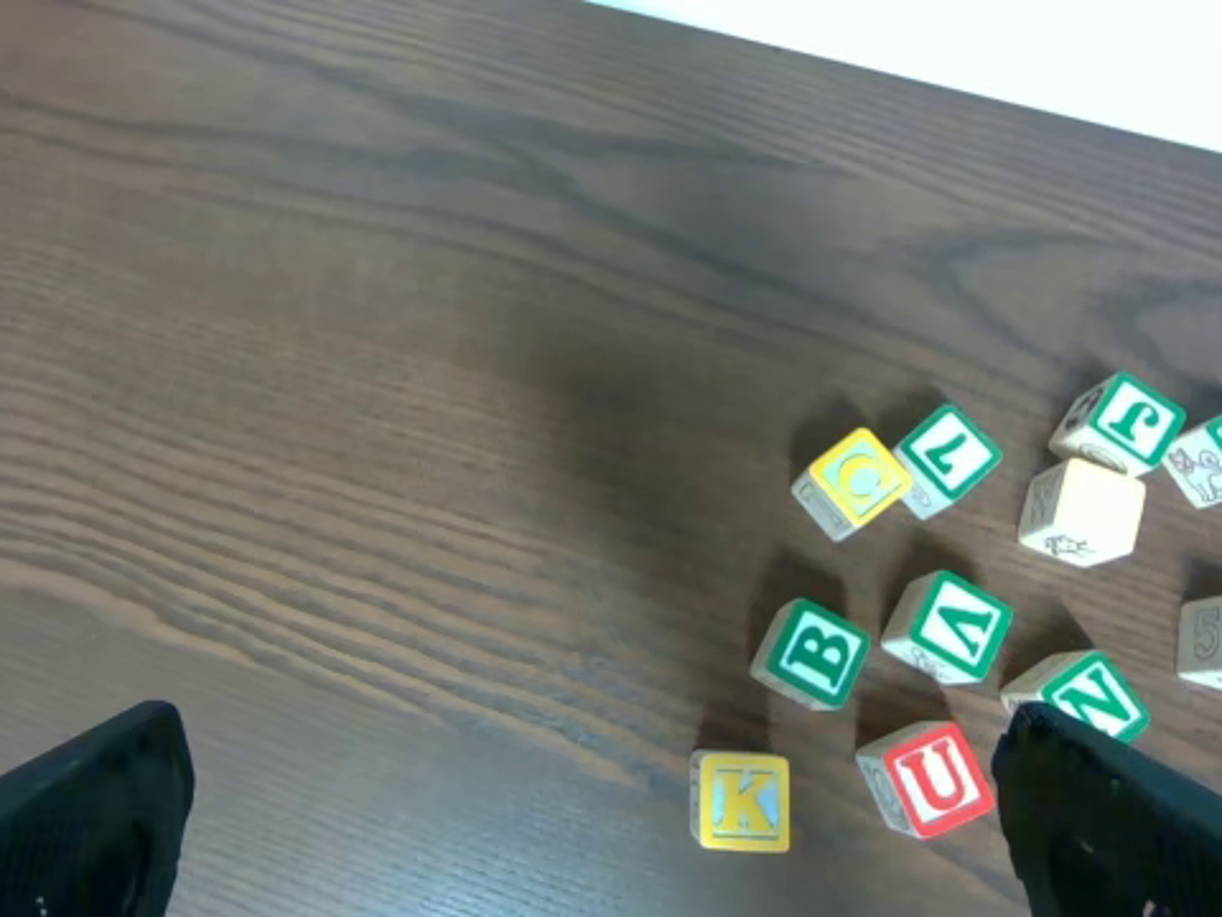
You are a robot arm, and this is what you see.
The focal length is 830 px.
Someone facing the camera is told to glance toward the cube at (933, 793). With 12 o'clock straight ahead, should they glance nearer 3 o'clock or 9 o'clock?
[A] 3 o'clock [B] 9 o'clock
B

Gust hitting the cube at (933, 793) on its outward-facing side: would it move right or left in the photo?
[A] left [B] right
A

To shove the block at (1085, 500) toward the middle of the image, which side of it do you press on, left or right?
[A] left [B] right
B

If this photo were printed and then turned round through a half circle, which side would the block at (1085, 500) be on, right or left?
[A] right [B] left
B

